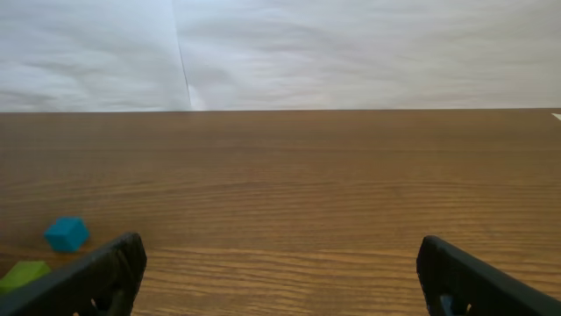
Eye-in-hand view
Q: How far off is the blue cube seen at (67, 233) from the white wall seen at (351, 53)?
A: approximately 21.2 inches
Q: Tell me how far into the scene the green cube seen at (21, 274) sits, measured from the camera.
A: approximately 10.3 inches
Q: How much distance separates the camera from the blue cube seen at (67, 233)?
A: approximately 12.2 inches
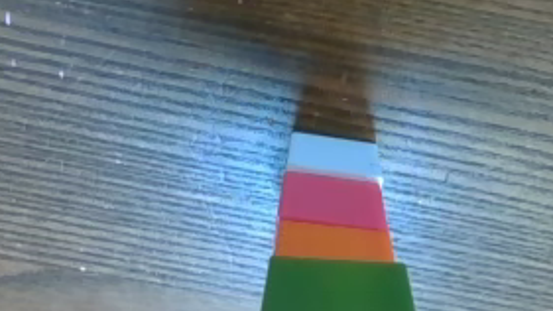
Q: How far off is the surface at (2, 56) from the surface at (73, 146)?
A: approximately 1.2 inches
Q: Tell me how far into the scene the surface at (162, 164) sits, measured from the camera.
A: approximately 7.8 inches
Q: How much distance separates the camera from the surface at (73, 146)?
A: approximately 7.8 inches
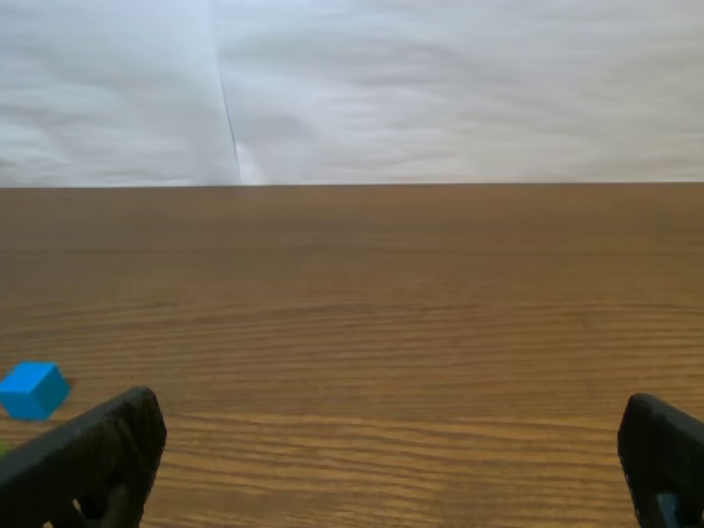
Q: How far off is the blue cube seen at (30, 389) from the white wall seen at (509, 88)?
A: approximately 21.2 inches
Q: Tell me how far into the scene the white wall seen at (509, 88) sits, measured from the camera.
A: approximately 21.8 inches
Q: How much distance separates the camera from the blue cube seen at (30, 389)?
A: approximately 12.8 inches
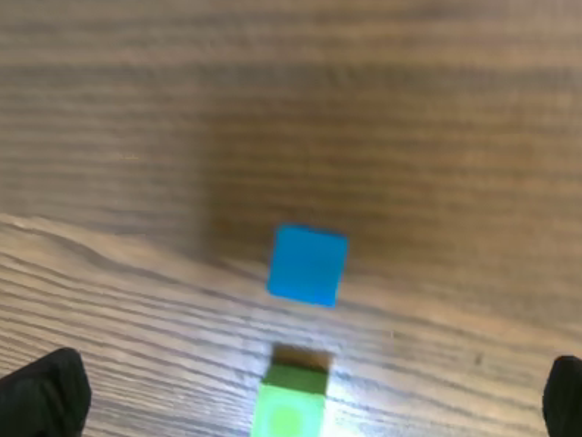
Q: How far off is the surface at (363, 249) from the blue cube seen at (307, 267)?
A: approximately 1.3 inches
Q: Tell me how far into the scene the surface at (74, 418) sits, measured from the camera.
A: approximately 3.8 inches
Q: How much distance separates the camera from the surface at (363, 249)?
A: approximately 8.2 inches
